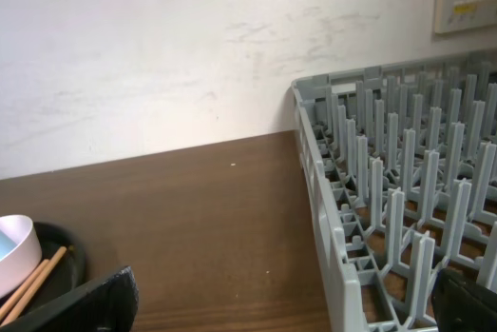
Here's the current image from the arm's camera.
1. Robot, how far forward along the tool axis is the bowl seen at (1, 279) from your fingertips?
approximately 165 millimetres
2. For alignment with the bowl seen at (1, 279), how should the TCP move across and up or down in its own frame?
left by 288 millimetres / down by 161 millimetres
